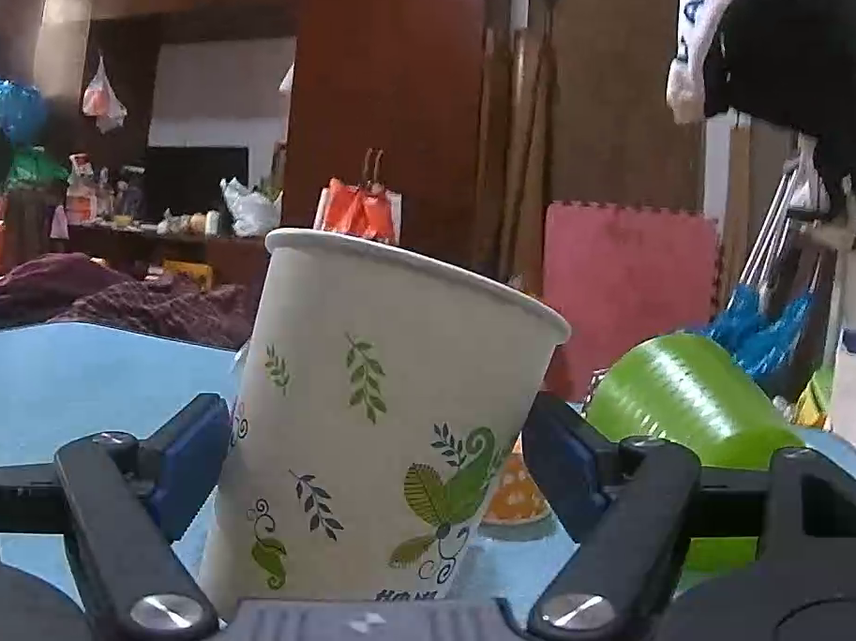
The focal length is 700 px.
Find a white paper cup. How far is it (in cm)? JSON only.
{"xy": [393, 370], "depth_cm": 10.6}
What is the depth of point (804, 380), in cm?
136.5
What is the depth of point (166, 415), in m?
0.34
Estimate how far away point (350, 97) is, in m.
2.72
